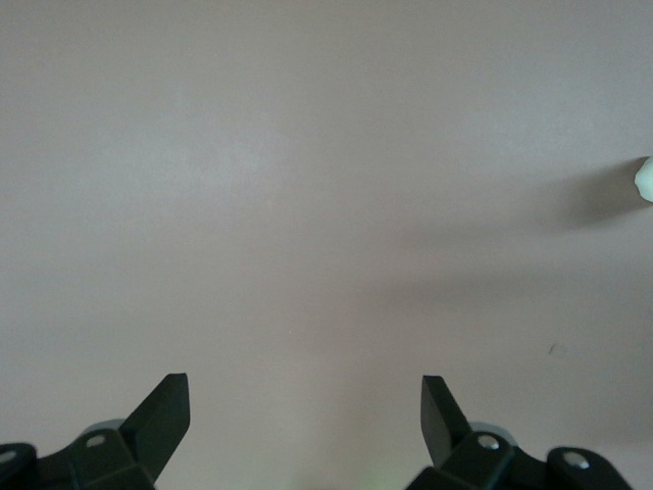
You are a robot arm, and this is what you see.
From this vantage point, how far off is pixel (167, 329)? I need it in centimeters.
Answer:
63.2
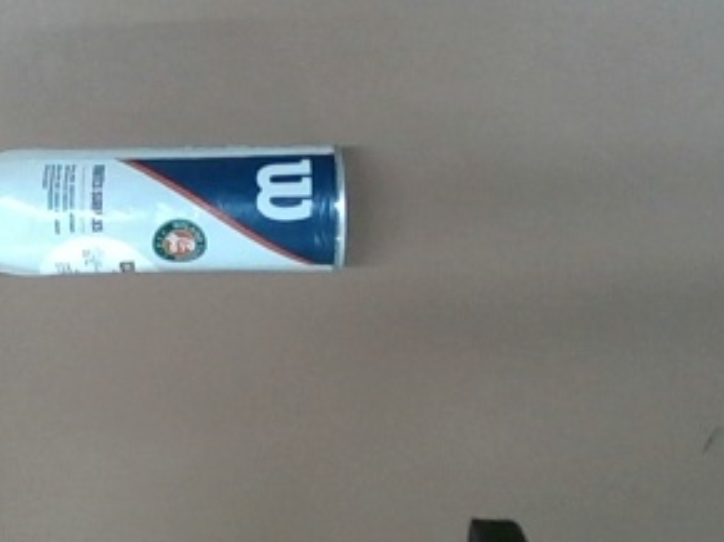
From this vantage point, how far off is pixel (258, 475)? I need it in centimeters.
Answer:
65.6
